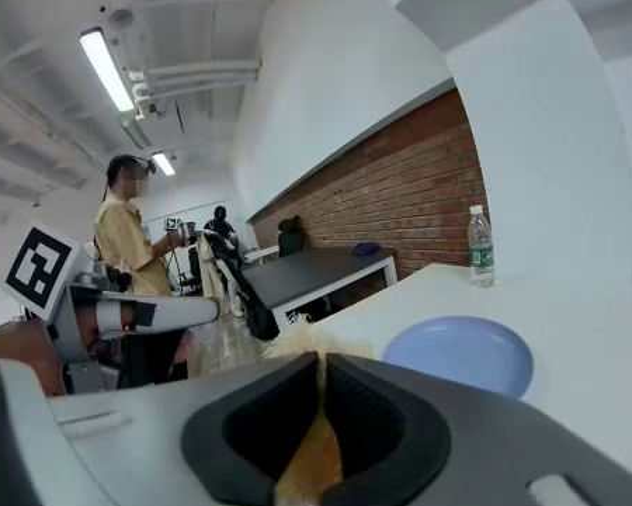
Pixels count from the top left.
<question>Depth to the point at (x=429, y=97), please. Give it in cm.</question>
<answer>63.9 cm</answer>
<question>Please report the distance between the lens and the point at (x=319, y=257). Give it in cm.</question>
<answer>159.3 cm</answer>
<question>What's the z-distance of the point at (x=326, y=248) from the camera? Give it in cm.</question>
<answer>195.2 cm</answer>
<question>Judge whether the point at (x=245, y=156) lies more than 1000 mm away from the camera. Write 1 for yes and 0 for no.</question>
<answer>1</answer>
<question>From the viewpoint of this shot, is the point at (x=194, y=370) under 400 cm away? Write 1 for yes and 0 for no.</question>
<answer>1</answer>
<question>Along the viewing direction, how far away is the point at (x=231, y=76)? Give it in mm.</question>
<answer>1735 mm</answer>
